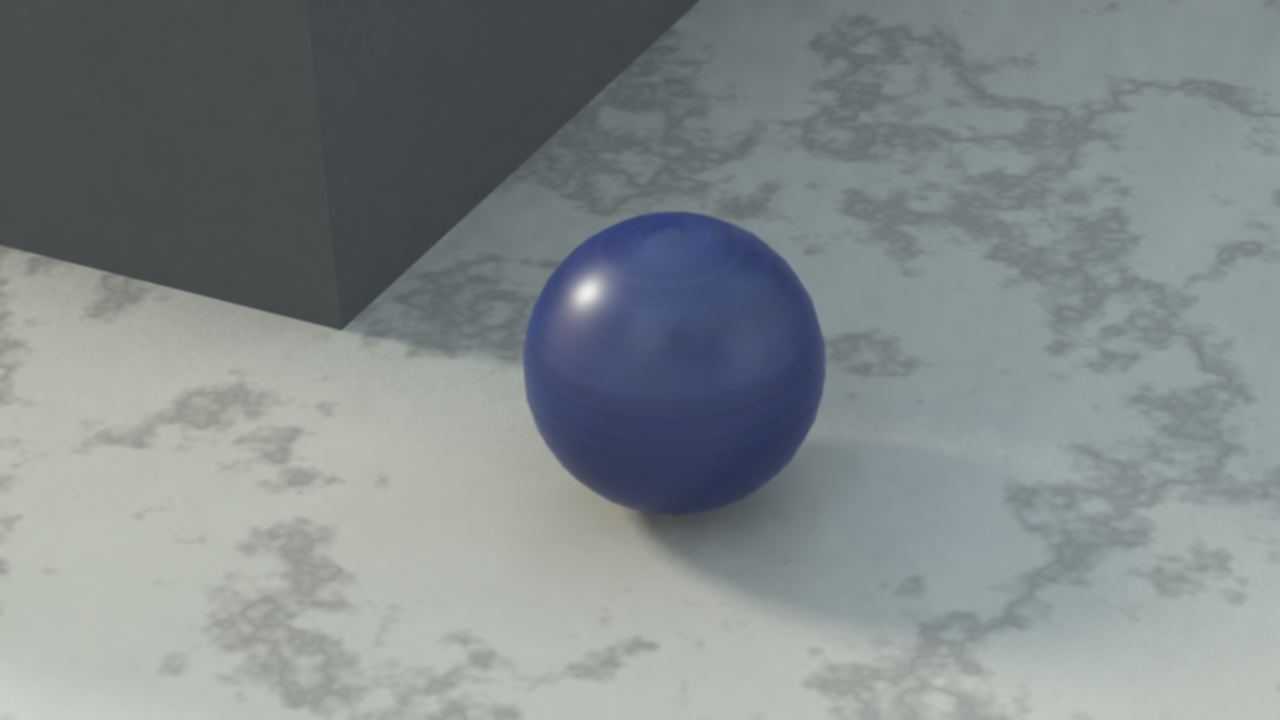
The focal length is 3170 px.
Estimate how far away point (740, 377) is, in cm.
42.9
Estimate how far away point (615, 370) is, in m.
0.428
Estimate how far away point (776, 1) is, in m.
0.593
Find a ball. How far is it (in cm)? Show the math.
Location: (674, 363)
Edges: (673, 211), (673, 514)
Apparent size = 514 - 211 = 303 px
Physical size: about 4.2 cm
Distance = focal length * physical size / apparent size = 3170 * 4.2 / 303 = 43.9 cm
